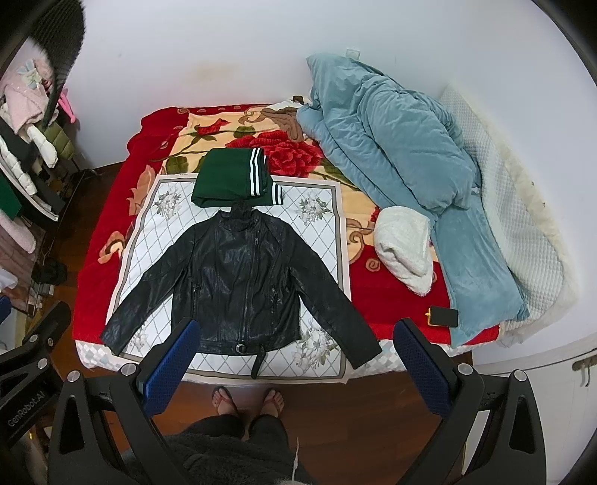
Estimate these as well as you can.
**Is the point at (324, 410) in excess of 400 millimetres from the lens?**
Yes.

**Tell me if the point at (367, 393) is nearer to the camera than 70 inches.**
Yes.

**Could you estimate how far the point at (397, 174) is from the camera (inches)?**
About 32.4 inches.

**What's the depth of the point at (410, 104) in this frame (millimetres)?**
About 693 millimetres.

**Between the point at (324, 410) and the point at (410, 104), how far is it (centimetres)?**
About 144.6 centimetres.

